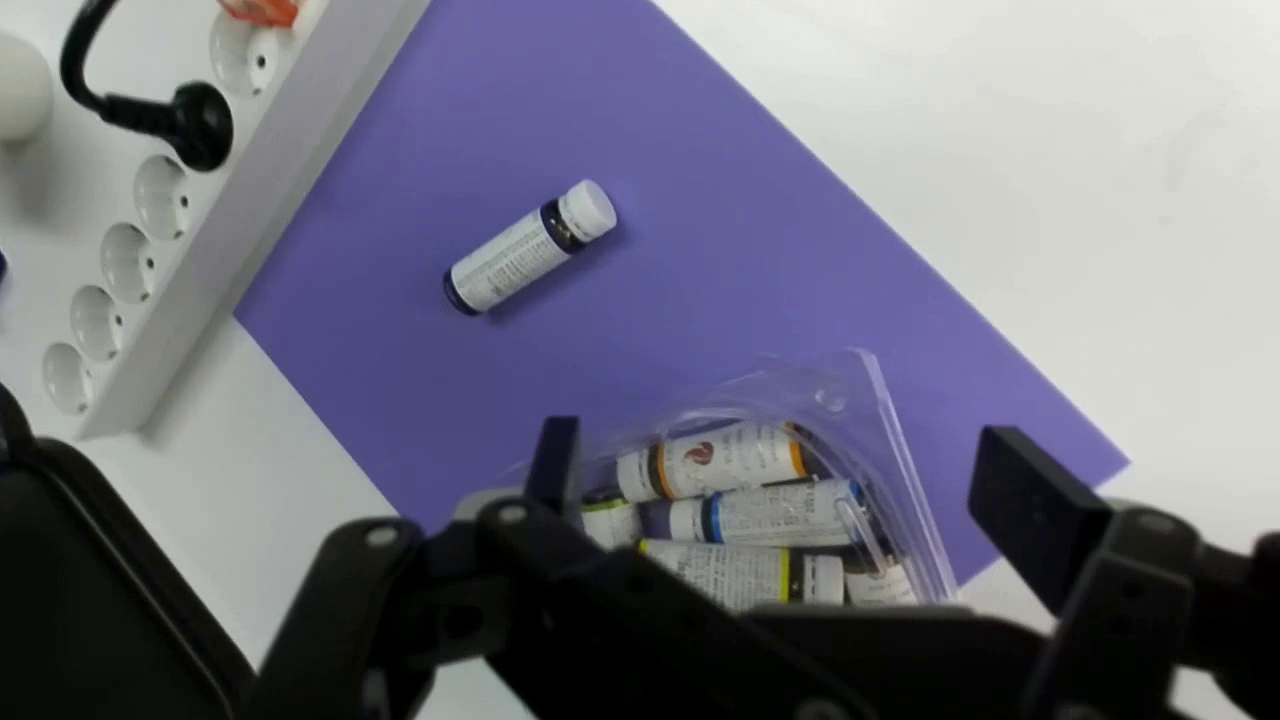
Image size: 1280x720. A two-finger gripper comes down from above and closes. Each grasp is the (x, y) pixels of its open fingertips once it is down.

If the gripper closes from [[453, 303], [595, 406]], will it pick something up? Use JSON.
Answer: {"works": false, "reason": "slips"}

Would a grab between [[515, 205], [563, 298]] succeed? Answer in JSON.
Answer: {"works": true}

